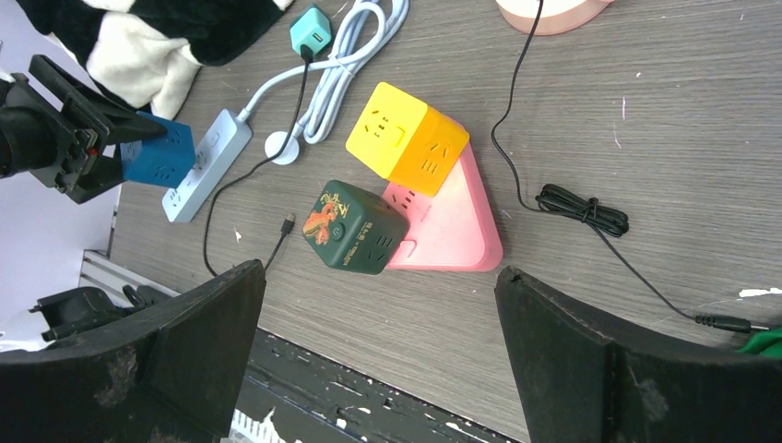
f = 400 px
The arm must reach the blue plug-in socket block @ column 159, row 159, starting from the yellow cube adapter @ column 406, row 140; which direction across the image is that, right or left? -> Left.
If this photo were mirrored horizontally, which would appear on the left, the white power strip @ column 223, row 142 or the yellow cube adapter @ column 406, row 140? -> The yellow cube adapter.
The white power strip @ column 223, row 142 lands on which side, right or left, if the image is flipped top-to-bottom? -> Left.
Would the blue plug-in socket block @ column 159, row 159 be on the left or right hand side of a person facing the camera head-on? -> Right.
